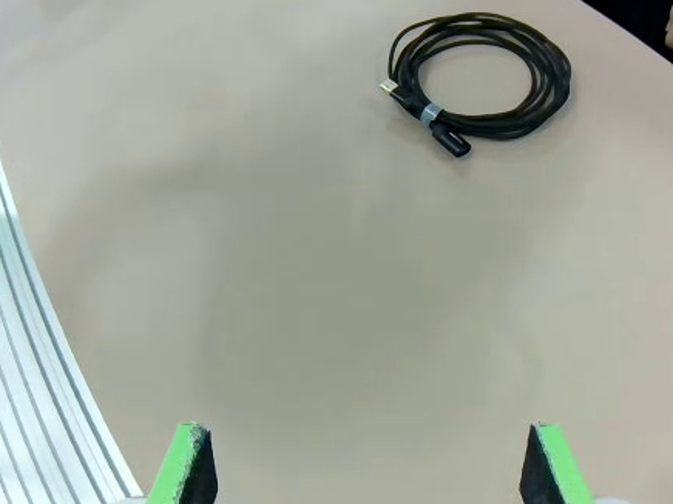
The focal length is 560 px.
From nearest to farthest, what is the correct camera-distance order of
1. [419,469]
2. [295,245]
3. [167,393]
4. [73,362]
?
[419,469], [167,393], [295,245], [73,362]

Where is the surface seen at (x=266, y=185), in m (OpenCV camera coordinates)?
(-0.058, -0.056, 0.458)

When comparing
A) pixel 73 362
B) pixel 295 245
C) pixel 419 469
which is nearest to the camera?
pixel 419 469

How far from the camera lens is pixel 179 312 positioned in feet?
1.37

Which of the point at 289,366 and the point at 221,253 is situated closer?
the point at 289,366

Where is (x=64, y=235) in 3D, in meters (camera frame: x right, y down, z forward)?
(-0.255, -0.020, 0.478)

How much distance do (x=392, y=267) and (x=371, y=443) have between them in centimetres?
12.9

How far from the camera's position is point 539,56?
0.47m

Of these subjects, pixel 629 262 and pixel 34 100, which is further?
pixel 34 100

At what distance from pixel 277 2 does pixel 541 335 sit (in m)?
0.45

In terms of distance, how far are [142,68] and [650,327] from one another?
1.804 ft

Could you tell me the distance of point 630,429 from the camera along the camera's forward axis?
32.1cm

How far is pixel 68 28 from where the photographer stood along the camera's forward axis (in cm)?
64.7

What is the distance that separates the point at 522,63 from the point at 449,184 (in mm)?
157

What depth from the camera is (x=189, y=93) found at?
1.742 ft

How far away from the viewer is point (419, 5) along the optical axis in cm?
53.6

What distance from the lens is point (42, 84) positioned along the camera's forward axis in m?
0.60

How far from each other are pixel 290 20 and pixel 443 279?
336 millimetres

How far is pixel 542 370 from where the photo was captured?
351 mm

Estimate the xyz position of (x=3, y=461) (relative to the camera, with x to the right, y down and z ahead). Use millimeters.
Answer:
(-397, 238, 540)

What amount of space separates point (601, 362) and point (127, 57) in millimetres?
568

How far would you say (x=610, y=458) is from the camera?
1.033 feet

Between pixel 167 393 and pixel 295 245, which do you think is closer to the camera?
pixel 167 393
